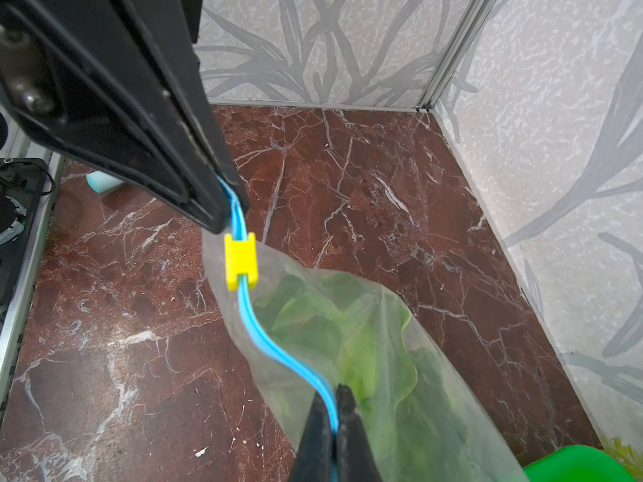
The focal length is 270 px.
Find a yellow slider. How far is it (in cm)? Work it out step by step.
Location: (240, 261)
Edge pixels: (225, 262), (256, 260)
Size in pixels = sqrt((256 - 225)^2 + (262 - 260)^2) = 31 px
Physical size ≈ 1.0 cm
Depth = focal length * physical size / size in pixels = 270 * 1.0 / 31 = 8.7 cm
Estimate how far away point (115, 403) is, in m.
0.29
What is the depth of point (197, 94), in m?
0.08
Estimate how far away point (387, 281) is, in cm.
42.7
